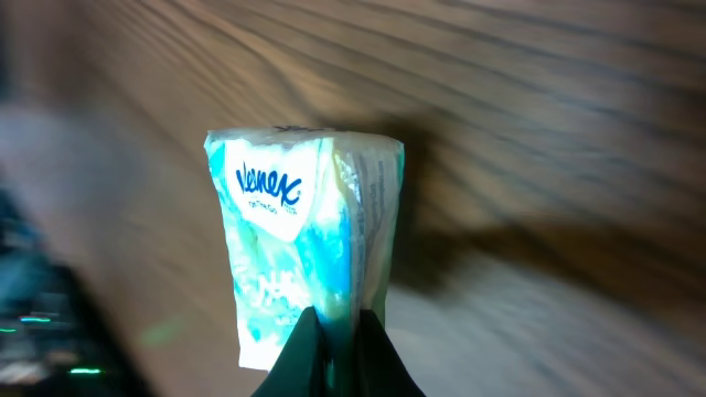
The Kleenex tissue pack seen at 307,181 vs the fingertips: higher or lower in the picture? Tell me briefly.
The Kleenex tissue pack seen at 307,181 is higher in the picture.
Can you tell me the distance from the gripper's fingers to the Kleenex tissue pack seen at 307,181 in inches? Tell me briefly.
About 1.7 inches.
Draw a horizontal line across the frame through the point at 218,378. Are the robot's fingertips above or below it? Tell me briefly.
In the frame, the robot's fingertips are above the point at 218,378.
